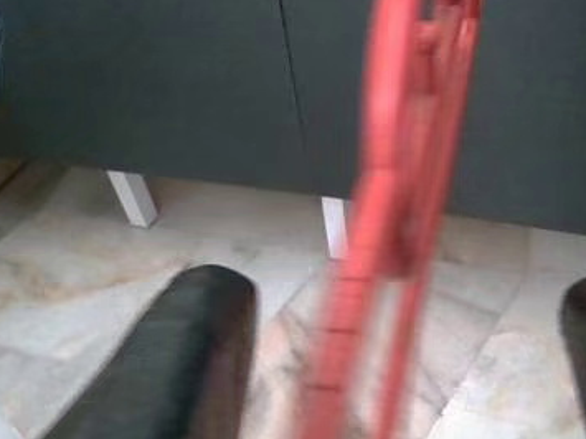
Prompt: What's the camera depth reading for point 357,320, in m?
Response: 0.079

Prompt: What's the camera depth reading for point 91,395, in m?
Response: 0.072

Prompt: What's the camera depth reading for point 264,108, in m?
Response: 0.849

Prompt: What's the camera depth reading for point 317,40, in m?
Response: 0.755

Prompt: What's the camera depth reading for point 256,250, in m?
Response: 1.152

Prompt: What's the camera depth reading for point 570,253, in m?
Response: 1.030

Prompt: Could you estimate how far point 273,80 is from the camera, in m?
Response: 0.817

